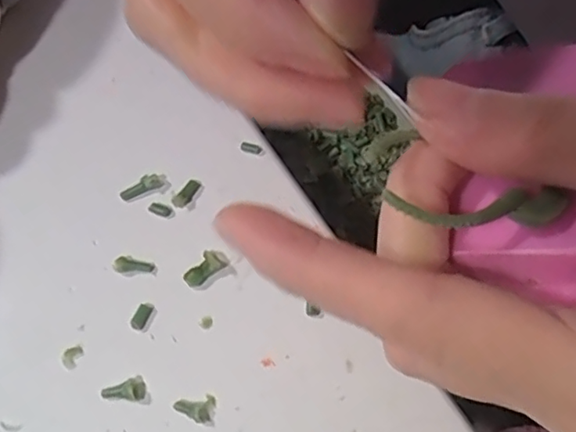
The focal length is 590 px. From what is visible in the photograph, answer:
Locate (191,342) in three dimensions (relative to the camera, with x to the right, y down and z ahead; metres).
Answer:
(-0.028, 0.037, 0.172)

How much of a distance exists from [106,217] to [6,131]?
48mm

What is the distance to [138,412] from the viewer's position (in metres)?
0.16

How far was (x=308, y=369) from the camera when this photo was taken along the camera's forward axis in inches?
6.68

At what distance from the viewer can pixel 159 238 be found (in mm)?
185

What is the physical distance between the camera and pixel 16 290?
0.577ft

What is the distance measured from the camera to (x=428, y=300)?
10.0 cm

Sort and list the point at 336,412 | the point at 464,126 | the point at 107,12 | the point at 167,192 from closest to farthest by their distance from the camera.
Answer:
the point at 464,126 < the point at 336,412 < the point at 167,192 < the point at 107,12

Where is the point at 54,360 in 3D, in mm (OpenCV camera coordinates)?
(-67, 41, 168)

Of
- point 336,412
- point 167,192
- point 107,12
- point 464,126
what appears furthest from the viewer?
point 107,12

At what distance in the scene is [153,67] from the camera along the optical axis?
0.21 m

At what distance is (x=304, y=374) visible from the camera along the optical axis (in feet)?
0.56

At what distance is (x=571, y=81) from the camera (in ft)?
0.48

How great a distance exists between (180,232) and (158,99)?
0.05 m

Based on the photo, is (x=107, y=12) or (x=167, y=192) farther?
(x=107, y=12)

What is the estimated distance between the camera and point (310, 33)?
0.354 feet

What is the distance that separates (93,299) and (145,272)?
17mm

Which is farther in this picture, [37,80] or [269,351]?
[37,80]

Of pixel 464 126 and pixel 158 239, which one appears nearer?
pixel 464 126

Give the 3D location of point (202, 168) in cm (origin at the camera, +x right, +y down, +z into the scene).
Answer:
(-2.8, -1.5, 19.3)

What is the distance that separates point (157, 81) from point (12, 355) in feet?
0.33

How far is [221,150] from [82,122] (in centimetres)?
4.9
